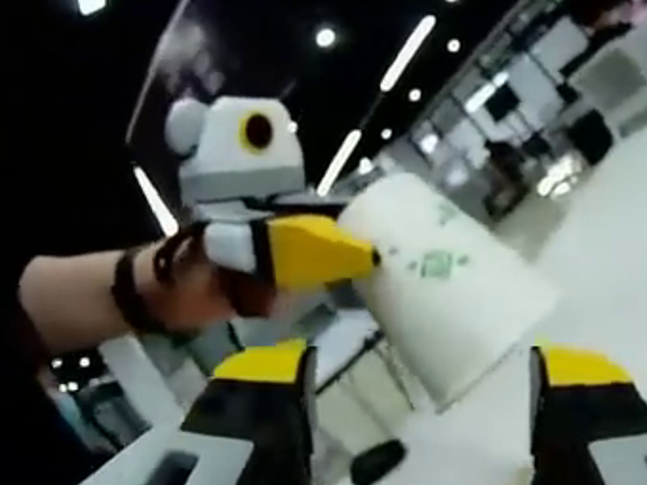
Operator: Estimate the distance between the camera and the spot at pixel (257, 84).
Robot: 65.7 centimeters
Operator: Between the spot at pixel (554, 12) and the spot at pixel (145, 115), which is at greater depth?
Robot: the spot at pixel (554, 12)
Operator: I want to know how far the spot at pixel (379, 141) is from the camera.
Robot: 606.6 centimeters
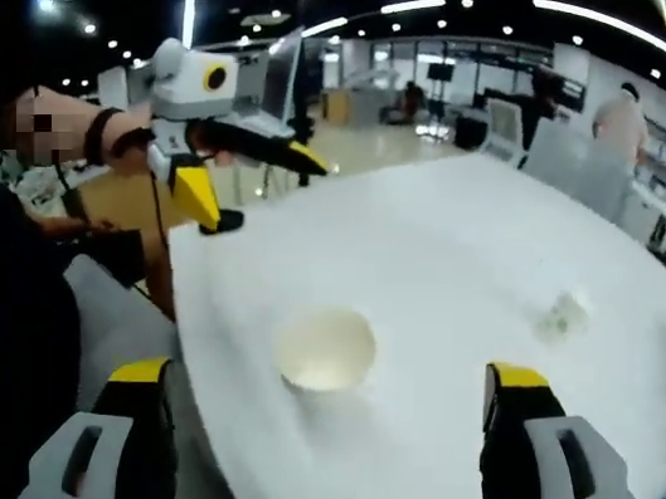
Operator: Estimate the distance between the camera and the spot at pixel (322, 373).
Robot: 16.5 centimeters
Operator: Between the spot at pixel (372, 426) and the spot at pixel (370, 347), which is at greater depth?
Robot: the spot at pixel (372, 426)
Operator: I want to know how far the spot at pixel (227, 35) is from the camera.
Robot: 389.2 centimeters
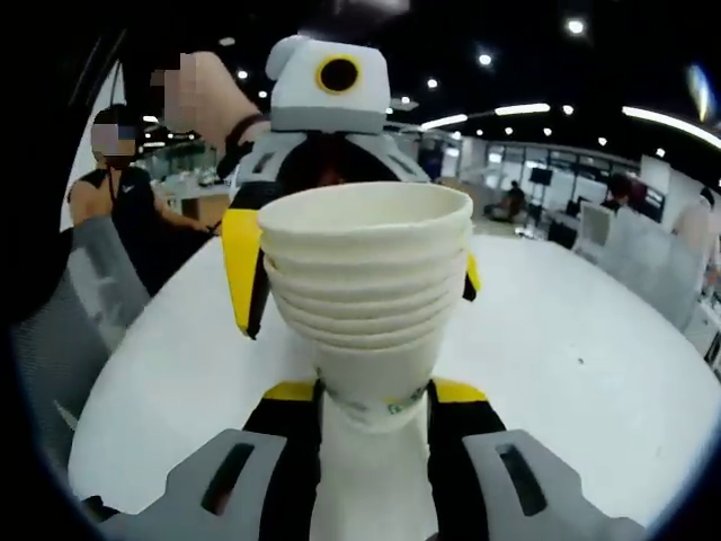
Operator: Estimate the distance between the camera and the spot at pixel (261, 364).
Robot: 19.7 centimeters
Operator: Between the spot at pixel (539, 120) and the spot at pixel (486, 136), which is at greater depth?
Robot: the spot at pixel (486, 136)
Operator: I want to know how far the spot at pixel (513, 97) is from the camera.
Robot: 289.8 centimeters
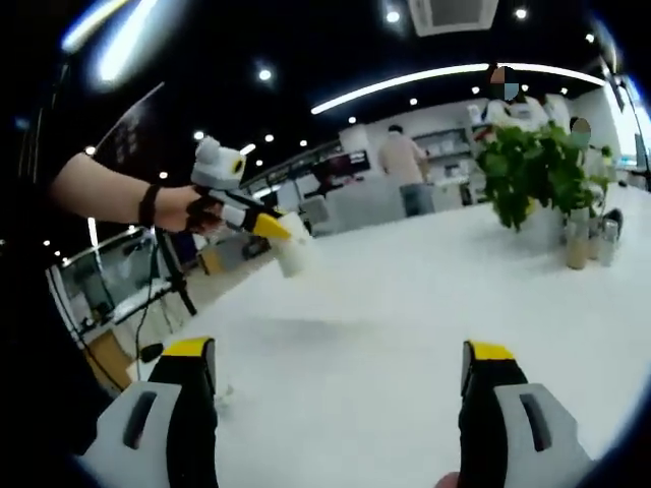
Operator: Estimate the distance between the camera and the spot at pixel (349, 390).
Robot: 23.5 centimeters
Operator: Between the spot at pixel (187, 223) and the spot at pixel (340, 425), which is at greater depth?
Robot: the spot at pixel (187, 223)
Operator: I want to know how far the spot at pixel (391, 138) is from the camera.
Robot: 226.5 centimeters
